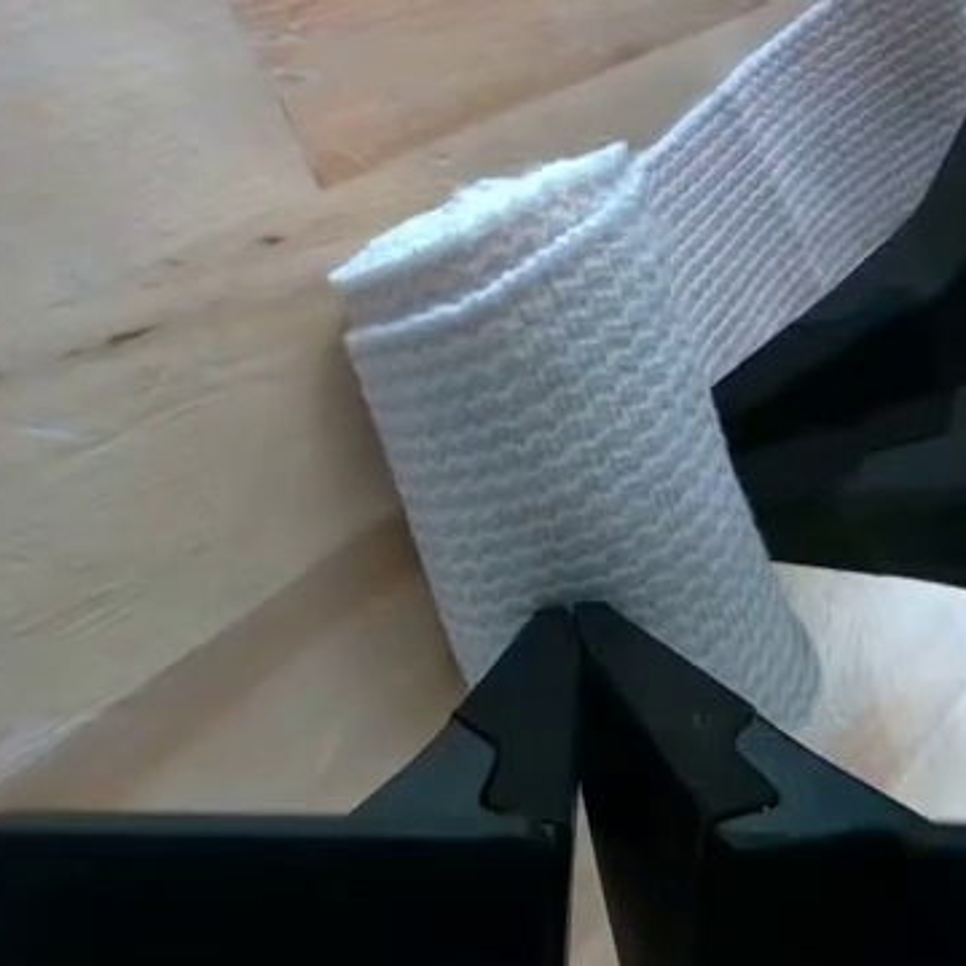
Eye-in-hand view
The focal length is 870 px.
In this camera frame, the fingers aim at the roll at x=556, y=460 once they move up.
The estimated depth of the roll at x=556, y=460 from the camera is 104 millimetres.
